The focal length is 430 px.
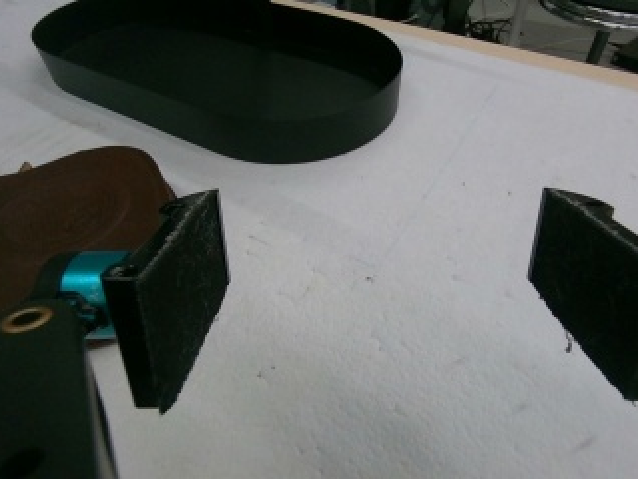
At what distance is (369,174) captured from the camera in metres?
0.249

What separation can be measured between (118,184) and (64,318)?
6.00 inches

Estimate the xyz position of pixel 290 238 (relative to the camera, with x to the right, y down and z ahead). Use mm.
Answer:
(-14, 0, 217)

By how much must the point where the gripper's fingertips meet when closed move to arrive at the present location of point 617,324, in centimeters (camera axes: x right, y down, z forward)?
(4.1, 1.0, -3.3)

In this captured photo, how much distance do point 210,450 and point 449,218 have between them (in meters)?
0.152

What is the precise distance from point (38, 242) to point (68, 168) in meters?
0.052

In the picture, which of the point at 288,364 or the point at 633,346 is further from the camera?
the point at 288,364

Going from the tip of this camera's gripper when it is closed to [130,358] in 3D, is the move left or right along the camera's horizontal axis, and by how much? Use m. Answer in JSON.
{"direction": "left", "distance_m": 0.047}

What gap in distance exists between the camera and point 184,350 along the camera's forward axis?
0.088m

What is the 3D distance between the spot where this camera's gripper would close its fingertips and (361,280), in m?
0.086

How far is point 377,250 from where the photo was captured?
20.9 centimetres

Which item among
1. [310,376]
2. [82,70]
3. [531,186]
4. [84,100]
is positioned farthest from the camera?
[84,100]

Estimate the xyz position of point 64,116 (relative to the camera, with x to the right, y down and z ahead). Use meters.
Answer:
(-0.174, -0.084, 0.307)

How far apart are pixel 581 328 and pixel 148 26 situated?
1.438ft

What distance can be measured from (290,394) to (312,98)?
0.216 meters

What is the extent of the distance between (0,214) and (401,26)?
0.377 meters

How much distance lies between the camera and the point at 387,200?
0.233 meters

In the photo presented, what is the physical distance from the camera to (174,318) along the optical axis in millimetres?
83

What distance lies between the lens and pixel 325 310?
0.613 ft

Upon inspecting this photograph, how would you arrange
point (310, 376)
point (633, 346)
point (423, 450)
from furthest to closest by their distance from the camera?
point (310, 376), point (423, 450), point (633, 346)

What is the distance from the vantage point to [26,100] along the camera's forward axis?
32.3 cm

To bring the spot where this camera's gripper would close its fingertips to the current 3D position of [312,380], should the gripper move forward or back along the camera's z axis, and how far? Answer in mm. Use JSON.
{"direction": "forward", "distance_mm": 53}

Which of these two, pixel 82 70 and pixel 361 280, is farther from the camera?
pixel 82 70

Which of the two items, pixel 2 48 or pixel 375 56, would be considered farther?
pixel 2 48

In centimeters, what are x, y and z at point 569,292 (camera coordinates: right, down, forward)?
(5.6, 1.2, 9.4)

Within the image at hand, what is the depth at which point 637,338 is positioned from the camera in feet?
0.241

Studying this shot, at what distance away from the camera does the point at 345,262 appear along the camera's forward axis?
20.5cm
